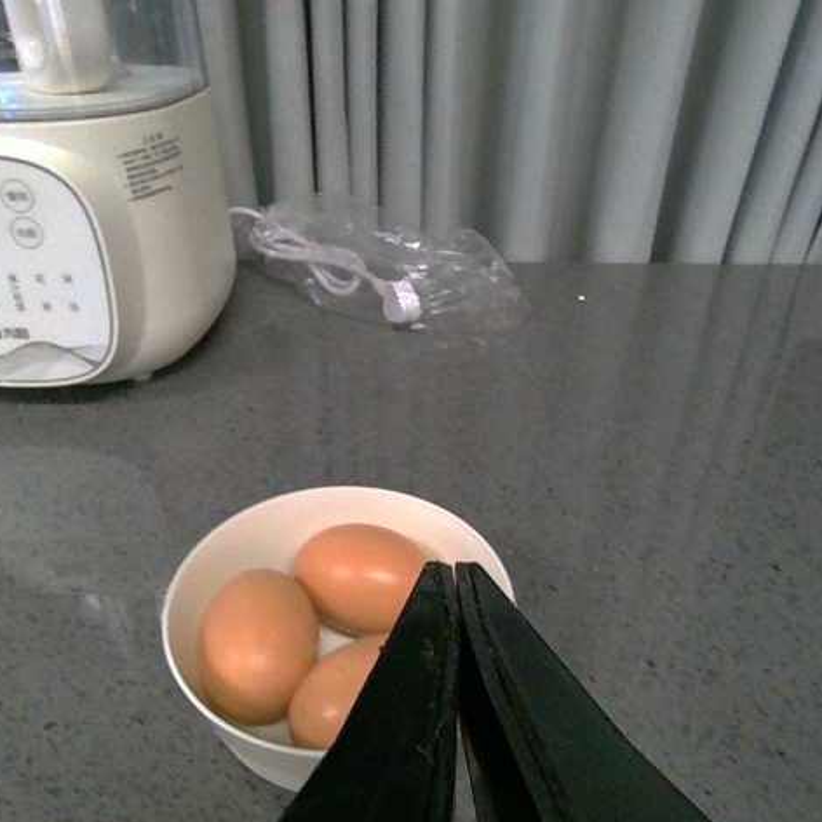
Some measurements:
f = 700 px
> If the photo is rotated 180 degrees, on which side of the white blender does the egg at (260,631) appear, right or left?
left
> If you trim the photo inward from its right edge, which gets cut off first, the white blender or the egg at (260,631)?
the egg
> Is the sign of range_to(the egg at (260,631)) minus range_to(the white blender) negative or positive?
negative
> A robot must reject the incorrect claim about distance to the camera. Which does it reject: the egg at (260,631) is nearer or the white blender is nearer?
the white blender is nearer
